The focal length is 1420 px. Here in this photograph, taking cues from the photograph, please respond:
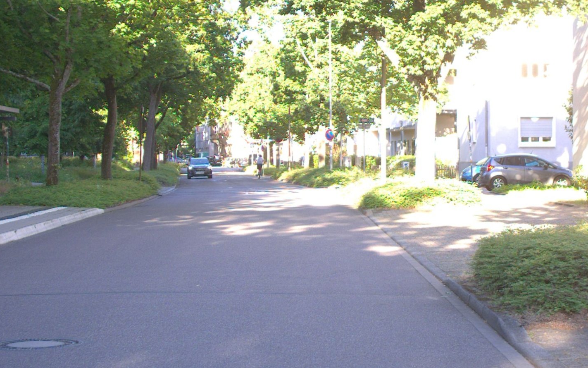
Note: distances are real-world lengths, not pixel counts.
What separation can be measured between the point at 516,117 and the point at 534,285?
57.1 meters

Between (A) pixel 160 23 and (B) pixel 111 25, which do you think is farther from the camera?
(A) pixel 160 23

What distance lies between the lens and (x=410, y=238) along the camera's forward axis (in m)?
26.0

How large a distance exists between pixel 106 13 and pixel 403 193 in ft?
38.4

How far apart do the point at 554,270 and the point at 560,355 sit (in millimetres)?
1700

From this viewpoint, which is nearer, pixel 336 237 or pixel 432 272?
pixel 432 272

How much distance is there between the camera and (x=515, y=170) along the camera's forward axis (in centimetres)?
5776

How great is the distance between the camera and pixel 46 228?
28.5 m

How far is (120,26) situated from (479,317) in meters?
30.3

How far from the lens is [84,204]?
1450 inches

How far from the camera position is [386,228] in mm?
29412

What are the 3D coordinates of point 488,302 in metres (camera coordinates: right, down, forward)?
(2.00, 1.21, 14.54)

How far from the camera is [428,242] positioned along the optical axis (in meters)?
24.7

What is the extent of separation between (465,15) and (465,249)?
14870 millimetres

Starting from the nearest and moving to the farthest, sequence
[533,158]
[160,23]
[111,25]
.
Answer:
[111,25] → [160,23] → [533,158]

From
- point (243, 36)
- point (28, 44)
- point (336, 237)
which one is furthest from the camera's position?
point (243, 36)

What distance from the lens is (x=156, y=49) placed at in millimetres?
42662

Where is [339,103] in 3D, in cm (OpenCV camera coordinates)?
(244, -428, 7607)

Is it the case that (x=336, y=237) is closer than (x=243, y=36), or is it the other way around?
(x=336, y=237)

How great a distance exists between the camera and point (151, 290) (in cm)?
1656

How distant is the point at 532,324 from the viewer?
12.7m

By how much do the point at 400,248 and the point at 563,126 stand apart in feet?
157

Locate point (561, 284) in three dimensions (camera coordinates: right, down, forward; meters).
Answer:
(2.44, 0.91, 12.83)
